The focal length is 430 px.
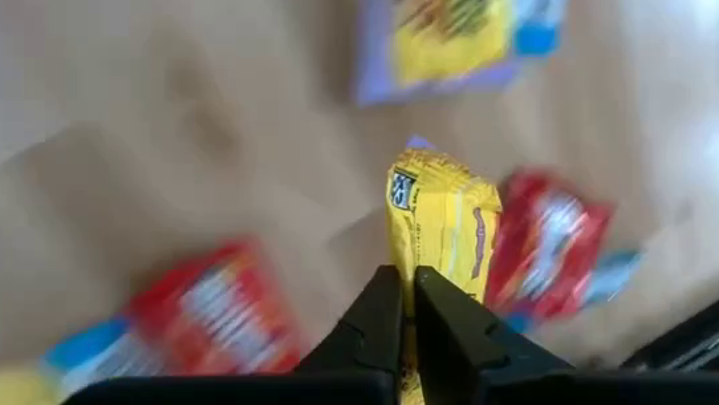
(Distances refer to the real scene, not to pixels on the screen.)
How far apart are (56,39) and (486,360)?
198mm

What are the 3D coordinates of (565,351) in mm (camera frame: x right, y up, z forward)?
(142, -102, 289)

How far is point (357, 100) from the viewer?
208 mm

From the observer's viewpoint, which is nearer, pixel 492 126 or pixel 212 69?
pixel 212 69

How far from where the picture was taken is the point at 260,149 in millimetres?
204

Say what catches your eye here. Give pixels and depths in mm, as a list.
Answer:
- yellow packet [441,231]: 107 mm

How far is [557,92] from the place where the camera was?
0.755 feet

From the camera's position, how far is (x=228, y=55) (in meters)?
0.19

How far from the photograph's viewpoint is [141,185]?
0.20 metres

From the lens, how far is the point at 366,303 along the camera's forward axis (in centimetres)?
8.2

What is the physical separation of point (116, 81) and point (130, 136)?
0.02 metres

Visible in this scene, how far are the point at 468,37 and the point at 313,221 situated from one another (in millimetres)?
114

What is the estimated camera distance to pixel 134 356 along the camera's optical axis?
0.682ft

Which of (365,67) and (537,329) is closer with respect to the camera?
(365,67)

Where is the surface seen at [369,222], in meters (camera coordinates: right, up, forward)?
(0.005, -0.011, 0.228)

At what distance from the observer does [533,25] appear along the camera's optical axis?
8.24 inches

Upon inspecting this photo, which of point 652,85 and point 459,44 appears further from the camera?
point 652,85

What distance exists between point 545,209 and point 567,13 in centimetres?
10.1
